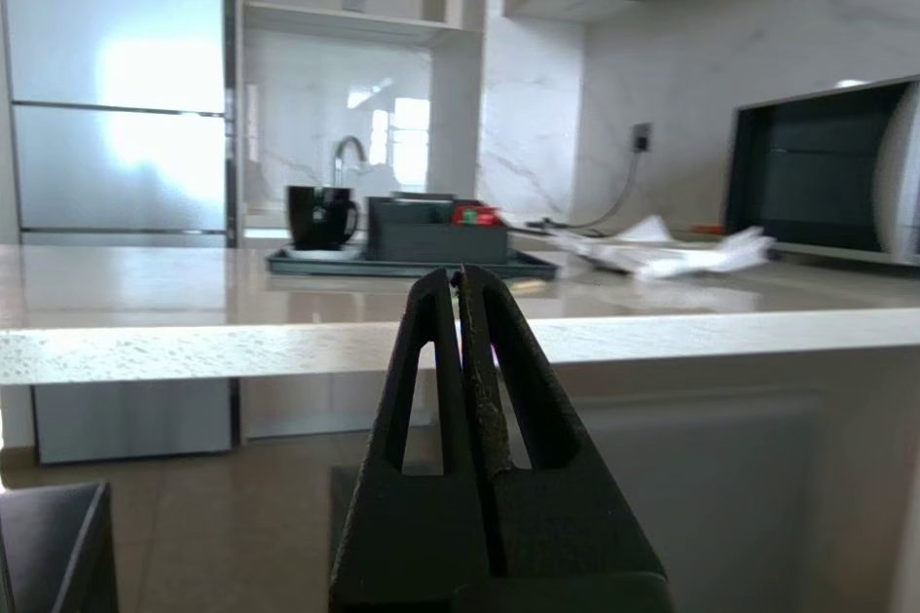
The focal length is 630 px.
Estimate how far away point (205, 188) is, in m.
2.046
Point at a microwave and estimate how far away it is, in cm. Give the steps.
Pixel: (878, 168)
Edges: (876, 83), (876, 262)
Size in pixels = 262 - 83 = 179 px
Physical size: about 26.7 cm
Depth = focal length * physical size / size in pixels = 630 * 26.7 / 179 = 94.0 cm
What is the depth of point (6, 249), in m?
0.811
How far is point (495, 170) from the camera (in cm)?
236.6
